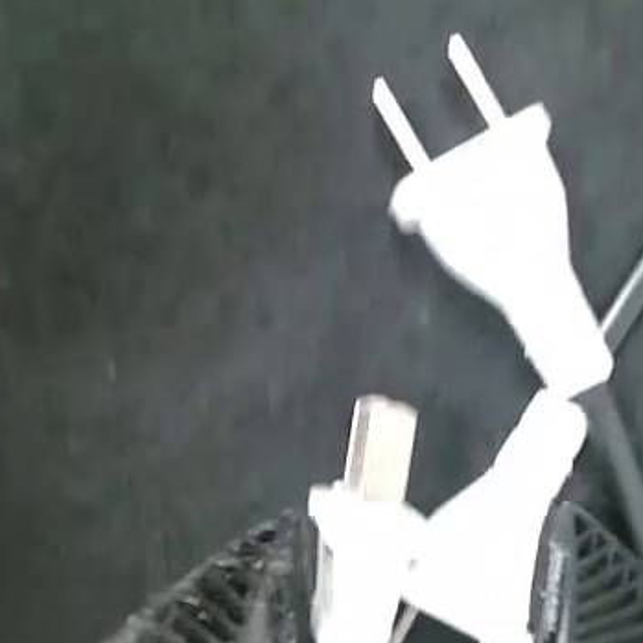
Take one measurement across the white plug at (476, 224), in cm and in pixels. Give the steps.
Physical size: about 2.0 cm
Endpoints: (424, 238), (564, 202)
Apparent size = sqrt((564 - 424)^2 + (238 - 202)^2) = 145 px
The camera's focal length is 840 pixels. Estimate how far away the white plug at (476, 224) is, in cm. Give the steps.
Distance from the camera = focal length * physical size / apparent size = 840 * 2.0 / 145 = 11.6 cm
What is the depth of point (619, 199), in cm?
12.8
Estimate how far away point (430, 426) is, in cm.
13.0
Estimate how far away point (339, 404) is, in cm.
13.0
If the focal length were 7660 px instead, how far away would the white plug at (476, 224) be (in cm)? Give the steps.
Distance from the camera = focal length * physical size / apparent size = 7660 * 2.0 / 145 = 105.7 cm
